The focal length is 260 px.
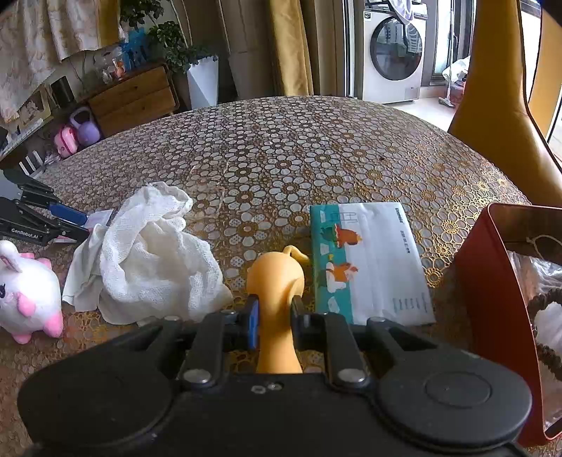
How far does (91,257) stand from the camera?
0.213m

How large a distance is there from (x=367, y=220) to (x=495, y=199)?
0.198 m

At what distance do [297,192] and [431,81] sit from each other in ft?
7.111

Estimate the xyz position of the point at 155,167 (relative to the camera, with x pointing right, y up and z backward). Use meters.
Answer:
(-0.177, 0.105, -0.343)

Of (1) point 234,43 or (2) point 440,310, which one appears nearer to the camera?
(2) point 440,310

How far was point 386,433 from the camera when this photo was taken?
3.7 centimetres

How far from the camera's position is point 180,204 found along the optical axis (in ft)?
0.809

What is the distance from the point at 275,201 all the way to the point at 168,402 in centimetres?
23.4

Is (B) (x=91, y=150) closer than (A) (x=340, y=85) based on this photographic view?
Yes

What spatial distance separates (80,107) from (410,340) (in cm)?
182.8

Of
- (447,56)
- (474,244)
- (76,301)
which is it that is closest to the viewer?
(474,244)

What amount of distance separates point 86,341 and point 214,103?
166.5 cm

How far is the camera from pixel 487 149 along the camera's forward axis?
0.442 metres

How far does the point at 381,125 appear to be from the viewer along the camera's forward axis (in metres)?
0.351

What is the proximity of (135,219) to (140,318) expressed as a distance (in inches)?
3.37

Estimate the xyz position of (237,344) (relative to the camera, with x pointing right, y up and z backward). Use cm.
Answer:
(-1.5, -3.9, -9.0)

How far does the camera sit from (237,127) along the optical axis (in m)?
0.382

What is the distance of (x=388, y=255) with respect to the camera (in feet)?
0.598

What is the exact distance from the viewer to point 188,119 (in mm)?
438

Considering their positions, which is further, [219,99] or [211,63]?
[219,99]

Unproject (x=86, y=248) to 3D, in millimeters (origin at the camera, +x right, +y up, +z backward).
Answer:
(-202, -9, -224)

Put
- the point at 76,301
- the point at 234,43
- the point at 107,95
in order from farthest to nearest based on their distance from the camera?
the point at 234,43 > the point at 107,95 > the point at 76,301

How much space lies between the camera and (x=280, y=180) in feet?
0.943
